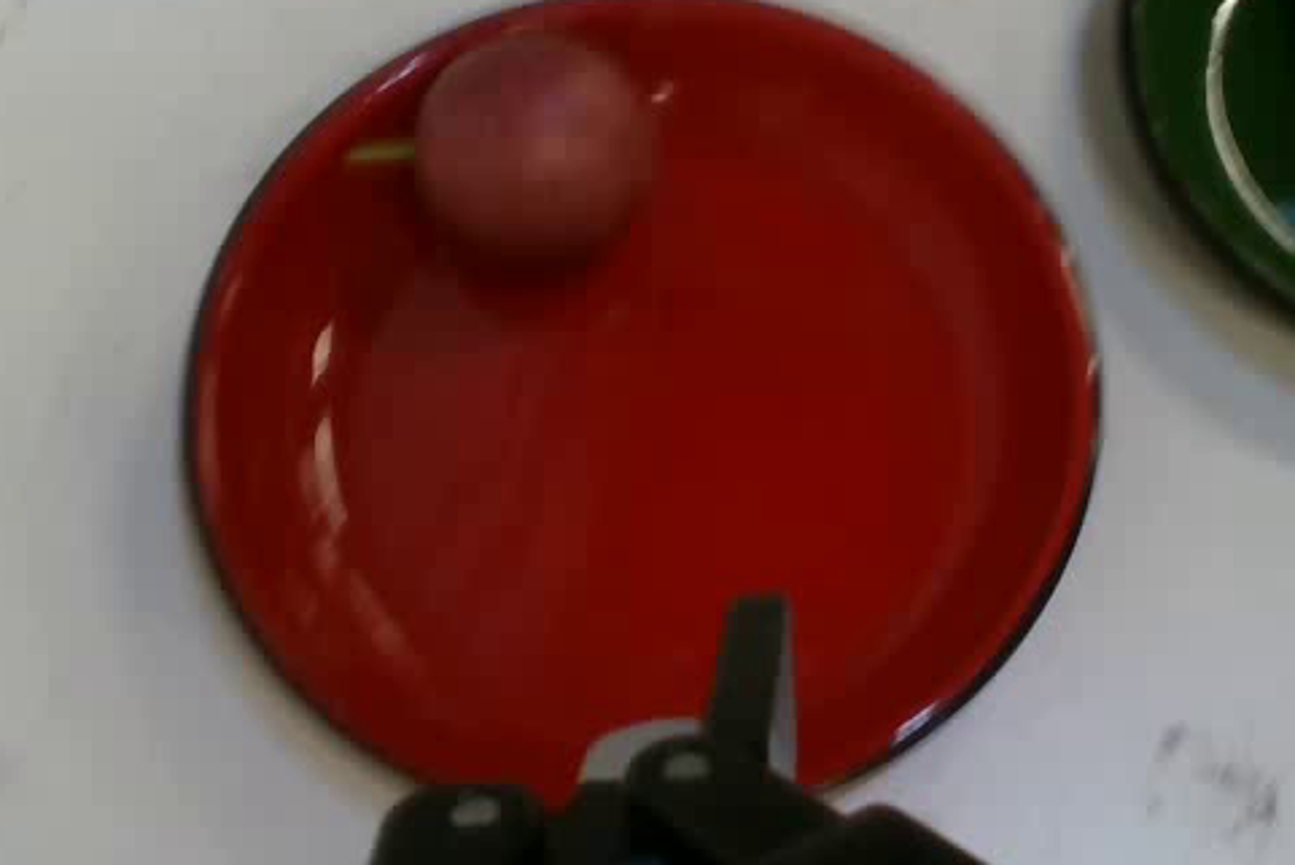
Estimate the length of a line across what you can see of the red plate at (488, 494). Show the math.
Physical size ≈ 24.3 cm
Edges: (189, 424), (1094, 360)
Size in pixels = √((1094 - 189)² + (424 - 360)²) = 907 px
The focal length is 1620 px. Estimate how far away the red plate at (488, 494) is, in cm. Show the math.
Depth = focal length · physical size / size in pixels = 1620 · 24.3 / 907 = 43.4 cm
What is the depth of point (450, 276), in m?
0.48
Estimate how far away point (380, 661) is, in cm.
42.9
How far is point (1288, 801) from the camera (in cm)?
43.7
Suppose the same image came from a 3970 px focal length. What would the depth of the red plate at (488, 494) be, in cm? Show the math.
Depth = focal length · physical size / size in pixels = 3970 · 24.3 / 907 = 106.4 cm
